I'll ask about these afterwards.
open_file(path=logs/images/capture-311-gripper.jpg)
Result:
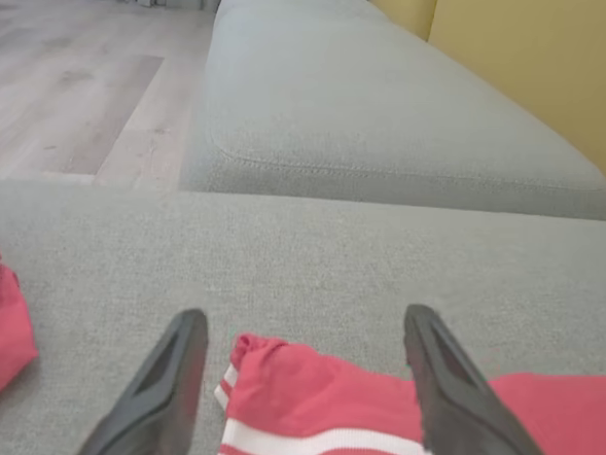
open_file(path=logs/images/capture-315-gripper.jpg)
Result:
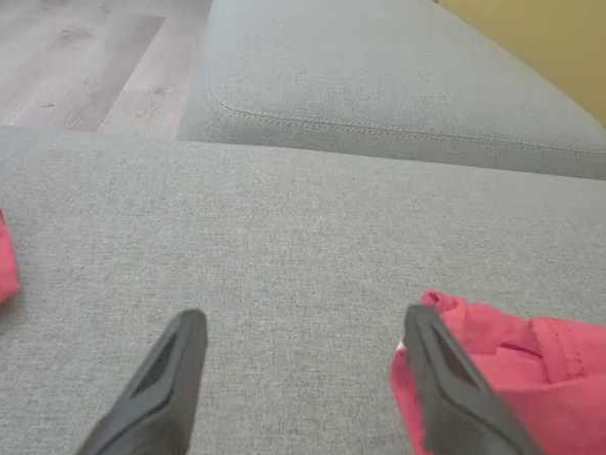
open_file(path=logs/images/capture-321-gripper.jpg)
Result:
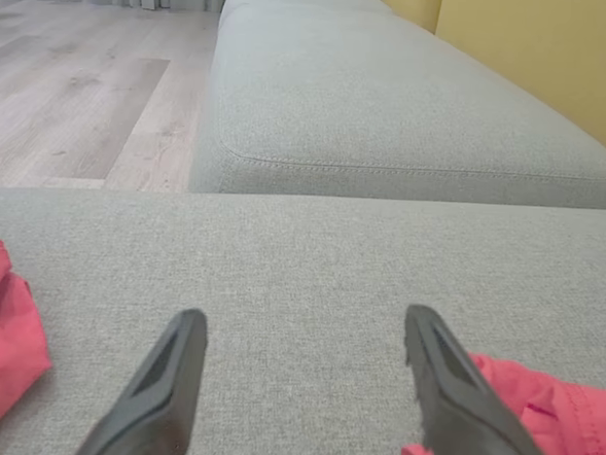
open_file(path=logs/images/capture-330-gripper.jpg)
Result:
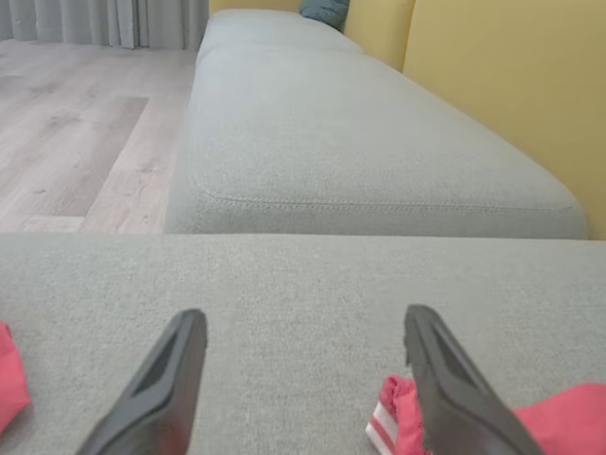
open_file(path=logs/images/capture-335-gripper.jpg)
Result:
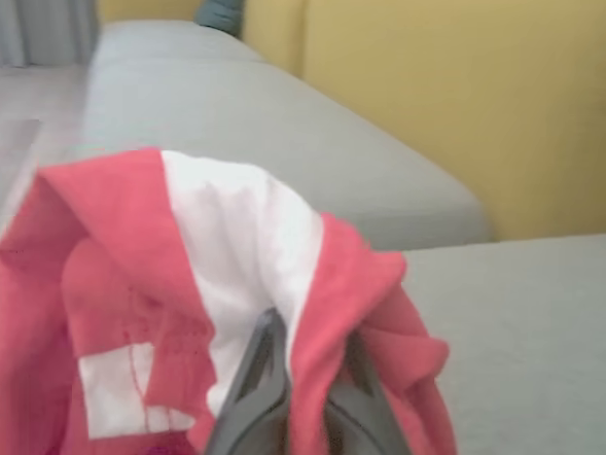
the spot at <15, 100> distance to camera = 250.3 cm
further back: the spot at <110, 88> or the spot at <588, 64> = The spot at <110, 88>
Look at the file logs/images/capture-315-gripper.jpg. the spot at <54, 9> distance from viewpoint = 214.3 cm
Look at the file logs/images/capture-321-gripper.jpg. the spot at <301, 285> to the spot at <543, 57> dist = 87.4 cm
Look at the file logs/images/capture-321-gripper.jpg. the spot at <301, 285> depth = 28.9 cm
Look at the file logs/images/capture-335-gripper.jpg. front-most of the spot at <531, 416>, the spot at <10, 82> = The spot at <531, 416>
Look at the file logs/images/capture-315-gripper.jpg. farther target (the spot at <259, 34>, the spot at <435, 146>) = The spot at <259, 34>
